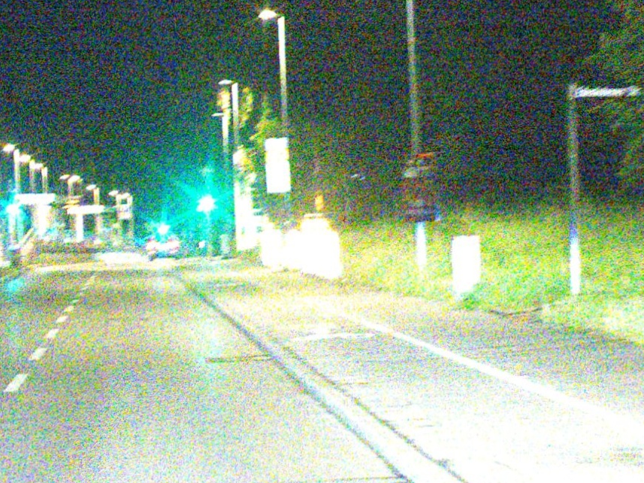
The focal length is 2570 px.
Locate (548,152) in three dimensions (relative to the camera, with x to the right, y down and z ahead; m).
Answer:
(6.59, -2.58, 74.74)

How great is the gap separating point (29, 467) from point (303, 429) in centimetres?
315

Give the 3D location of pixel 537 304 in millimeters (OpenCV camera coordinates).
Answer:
(3071, 893, 36708)

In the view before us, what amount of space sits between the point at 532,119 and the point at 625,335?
4559 centimetres

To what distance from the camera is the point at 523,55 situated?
7759cm

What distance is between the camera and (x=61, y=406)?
2358cm

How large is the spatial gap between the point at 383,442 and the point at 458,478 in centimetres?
327

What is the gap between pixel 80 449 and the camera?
745 inches

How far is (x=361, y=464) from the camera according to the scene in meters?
17.0

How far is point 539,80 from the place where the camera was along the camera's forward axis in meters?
76.1

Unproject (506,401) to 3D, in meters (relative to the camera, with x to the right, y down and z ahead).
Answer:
(1.47, 1.27, 20.46)

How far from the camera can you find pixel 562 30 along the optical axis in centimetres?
7413

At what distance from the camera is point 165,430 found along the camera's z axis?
20306 millimetres

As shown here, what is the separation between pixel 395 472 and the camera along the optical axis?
16.4m

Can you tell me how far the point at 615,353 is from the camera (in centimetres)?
2635
